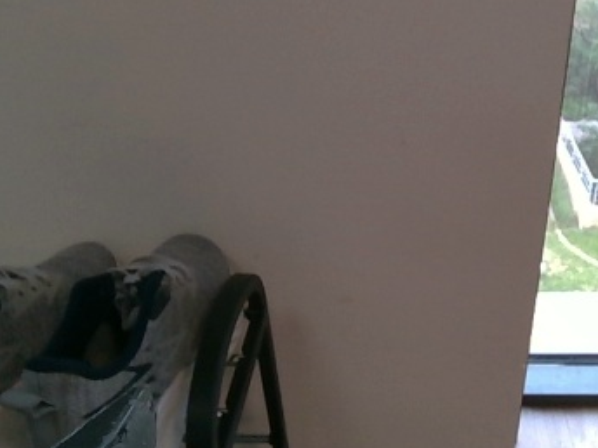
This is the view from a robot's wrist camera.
**Question:** What's the range from the camera to pixel (23, 30)? A rough figure will do. Tell me briefly.
**Answer:** The range from the camera to pixel (23, 30) is 552 millimeters.

**Question:** What's the front-to-back distance from pixel (70, 325) to pixel (339, 315), relative to the camera? A rough figure will do. Answer in a sentence.
**Answer:** The distance from the camera to pixel (339, 315) minus the distance to pixel (70, 325) comes out to 185 millimeters.

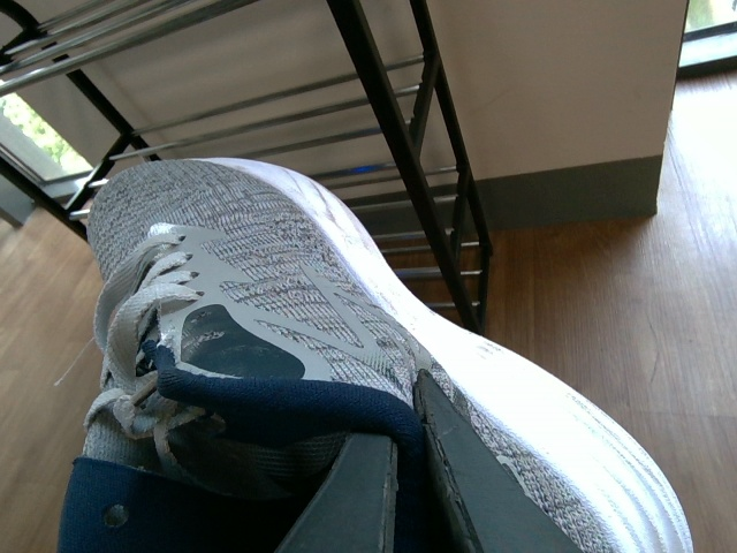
**Question:** What's the range from the camera to pixel (194, 411)? A rough figure will do. Tell me briefly.
**Answer:** The range from the camera to pixel (194, 411) is 90 millimeters.

**Question:** What's the front-to-back distance from pixel (141, 506) to pixel (712, 165), relative to the camera? A rough figure will do. Answer in a sentence.
**Answer:** The distance from the camera to pixel (712, 165) minus the distance to pixel (141, 506) comes out to 595 millimeters.

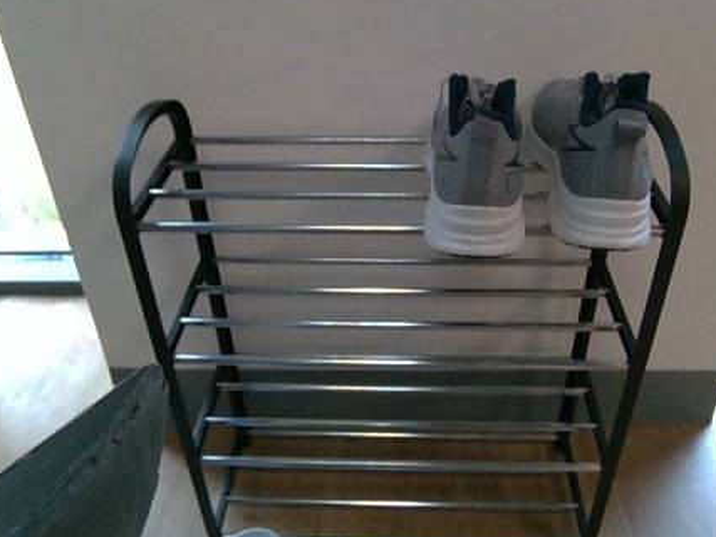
**Question:** What's the range from the camera to pixel (91, 492)? A rough figure will do. Tell me briefly.
**Answer:** The range from the camera to pixel (91, 492) is 80 millimeters.

**Question:** What's the front-to-back distance from pixel (126, 195) to pixel (72, 180), relative to the camera? A rough figure will do. Answer in a sentence.
**Answer:** The distance from the camera to pixel (72, 180) minus the distance to pixel (126, 195) comes out to 215 millimeters.

